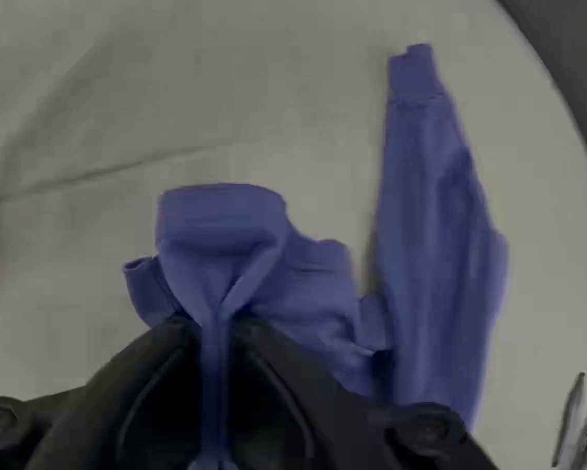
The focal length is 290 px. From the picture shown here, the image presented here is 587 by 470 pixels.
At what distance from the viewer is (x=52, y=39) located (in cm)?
11.7

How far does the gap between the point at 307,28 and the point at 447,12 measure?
25.3 cm

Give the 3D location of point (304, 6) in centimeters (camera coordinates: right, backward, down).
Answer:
(1.9, -19.0, -18.0)

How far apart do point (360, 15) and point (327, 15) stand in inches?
1.50

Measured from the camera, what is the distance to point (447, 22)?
27.0cm

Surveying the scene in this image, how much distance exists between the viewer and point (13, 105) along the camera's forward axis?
0.109 metres

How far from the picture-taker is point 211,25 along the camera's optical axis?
6.24 inches

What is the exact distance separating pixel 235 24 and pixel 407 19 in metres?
0.190

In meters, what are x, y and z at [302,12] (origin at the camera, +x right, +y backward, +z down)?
(0.017, -0.187, -0.171)

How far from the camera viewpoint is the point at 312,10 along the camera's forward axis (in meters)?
0.192

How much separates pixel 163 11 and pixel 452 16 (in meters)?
0.358

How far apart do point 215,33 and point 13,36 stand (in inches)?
6.22

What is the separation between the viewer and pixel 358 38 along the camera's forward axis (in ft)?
0.662

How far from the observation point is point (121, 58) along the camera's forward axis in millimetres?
137

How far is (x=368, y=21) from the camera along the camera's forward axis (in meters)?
0.212

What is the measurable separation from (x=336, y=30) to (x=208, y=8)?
10.2 centimetres

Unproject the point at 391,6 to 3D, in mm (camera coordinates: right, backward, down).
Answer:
(117, -234, -221)

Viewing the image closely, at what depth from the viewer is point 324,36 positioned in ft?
0.623
